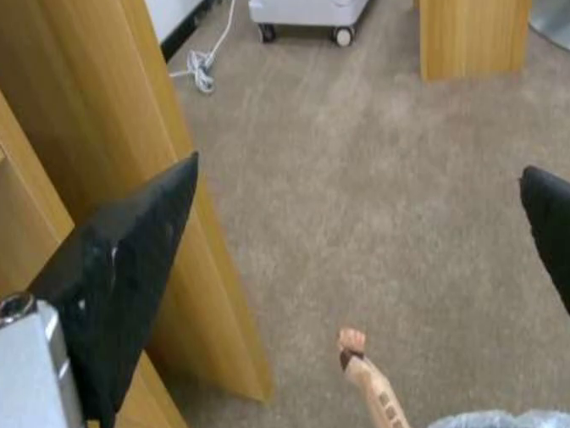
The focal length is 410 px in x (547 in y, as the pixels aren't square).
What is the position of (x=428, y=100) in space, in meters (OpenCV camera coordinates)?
(0.322, -0.192, 0.896)

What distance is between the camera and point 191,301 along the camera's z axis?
516 mm

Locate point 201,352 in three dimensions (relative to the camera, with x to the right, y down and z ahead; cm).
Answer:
(-11.1, 13.9, 58.3)

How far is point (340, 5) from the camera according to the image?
3.503 ft

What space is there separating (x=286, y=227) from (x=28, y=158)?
1.643ft

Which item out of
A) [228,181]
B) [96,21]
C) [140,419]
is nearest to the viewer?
[96,21]

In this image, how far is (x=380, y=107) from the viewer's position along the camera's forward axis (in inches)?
36.46

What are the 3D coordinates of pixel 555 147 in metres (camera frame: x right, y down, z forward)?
(0.503, -0.091, 0.718)

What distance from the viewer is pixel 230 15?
1427mm

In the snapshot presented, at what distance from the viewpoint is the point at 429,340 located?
1.896 ft

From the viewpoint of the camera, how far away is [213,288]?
1.577 ft

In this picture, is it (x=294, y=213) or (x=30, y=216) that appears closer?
(x=30, y=216)

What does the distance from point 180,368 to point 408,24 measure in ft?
2.955

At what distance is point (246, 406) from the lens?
1.960ft

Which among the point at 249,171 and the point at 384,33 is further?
the point at 384,33

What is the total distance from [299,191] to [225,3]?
2.973 feet

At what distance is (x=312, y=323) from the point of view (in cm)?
64.5

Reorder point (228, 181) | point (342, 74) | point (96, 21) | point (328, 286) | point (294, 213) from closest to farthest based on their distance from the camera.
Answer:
point (96, 21) < point (328, 286) < point (294, 213) < point (228, 181) < point (342, 74)

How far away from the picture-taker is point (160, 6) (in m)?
1.290

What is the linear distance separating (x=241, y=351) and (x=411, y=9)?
96.3cm

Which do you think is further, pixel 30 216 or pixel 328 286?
pixel 328 286

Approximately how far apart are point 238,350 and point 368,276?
0.780ft

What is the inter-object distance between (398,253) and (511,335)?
0.638 feet
